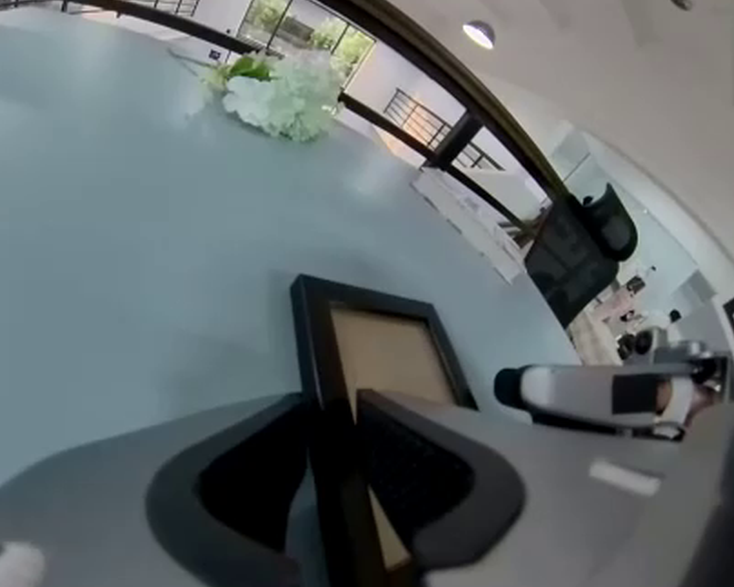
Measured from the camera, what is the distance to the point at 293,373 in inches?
4.65

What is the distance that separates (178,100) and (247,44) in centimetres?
40.3

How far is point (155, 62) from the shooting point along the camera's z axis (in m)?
0.204

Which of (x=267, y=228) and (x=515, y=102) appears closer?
(x=267, y=228)

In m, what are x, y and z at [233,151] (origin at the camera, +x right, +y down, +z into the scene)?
(-0.110, -0.119, 0.192)

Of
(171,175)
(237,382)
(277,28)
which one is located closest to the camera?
(237,382)

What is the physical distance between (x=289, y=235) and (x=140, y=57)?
1.120 ft

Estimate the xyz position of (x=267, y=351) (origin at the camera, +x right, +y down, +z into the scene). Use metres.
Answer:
(-0.044, 0.027, 0.117)

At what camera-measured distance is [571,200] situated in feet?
2.774

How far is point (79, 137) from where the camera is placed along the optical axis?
3.83 inches

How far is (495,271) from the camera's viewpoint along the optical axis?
446mm

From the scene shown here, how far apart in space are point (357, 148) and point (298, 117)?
17.4cm

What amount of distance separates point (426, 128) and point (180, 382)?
6380 millimetres

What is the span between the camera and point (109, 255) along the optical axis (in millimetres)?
87

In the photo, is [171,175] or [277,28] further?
[277,28]

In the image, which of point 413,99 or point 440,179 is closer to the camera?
point 440,179

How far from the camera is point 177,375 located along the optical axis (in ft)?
0.279

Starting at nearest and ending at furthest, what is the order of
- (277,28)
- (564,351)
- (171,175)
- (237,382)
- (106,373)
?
1. (106,373)
2. (237,382)
3. (171,175)
4. (564,351)
5. (277,28)

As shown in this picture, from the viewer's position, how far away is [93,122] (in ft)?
0.359

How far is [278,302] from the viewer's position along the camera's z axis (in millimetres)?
137

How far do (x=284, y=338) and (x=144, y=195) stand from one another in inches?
4.43

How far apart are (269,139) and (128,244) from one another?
0.674ft

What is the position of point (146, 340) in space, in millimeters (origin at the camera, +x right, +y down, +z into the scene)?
(-82, 20, 83)
